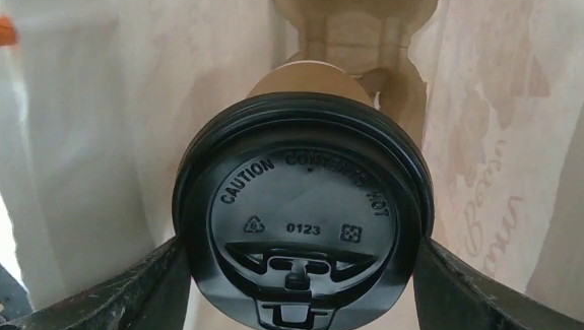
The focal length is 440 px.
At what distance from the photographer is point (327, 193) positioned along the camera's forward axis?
0.423 ft

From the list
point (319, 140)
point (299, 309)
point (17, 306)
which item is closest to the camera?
point (319, 140)

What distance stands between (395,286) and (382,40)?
134mm

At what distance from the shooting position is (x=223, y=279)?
5.61 inches

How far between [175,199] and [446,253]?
0.082m

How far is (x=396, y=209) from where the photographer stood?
12.9 centimetres

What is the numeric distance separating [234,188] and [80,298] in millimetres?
51

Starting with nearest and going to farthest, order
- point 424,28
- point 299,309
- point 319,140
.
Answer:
1. point 319,140
2. point 299,309
3. point 424,28

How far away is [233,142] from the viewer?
4.95 inches

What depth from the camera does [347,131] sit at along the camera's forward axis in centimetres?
12.4

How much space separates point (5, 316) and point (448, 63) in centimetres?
32.7

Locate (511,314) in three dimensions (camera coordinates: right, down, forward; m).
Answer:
(0.041, 0.028, 0.078)

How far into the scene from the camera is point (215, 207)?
13.4 cm

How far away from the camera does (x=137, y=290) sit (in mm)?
98

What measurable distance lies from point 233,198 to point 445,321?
6.8 cm

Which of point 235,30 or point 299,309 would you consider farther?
point 235,30

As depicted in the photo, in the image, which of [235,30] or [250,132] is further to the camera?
[235,30]

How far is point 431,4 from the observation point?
0.701 feet

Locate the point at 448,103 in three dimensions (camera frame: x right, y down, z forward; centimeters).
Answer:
(8.2, -3.2, 22.8)

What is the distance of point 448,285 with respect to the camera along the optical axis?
104 mm

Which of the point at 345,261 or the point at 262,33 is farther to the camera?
the point at 262,33

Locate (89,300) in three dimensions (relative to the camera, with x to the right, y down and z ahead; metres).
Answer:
(-0.041, 0.028, 0.091)

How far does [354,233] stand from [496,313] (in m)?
0.058
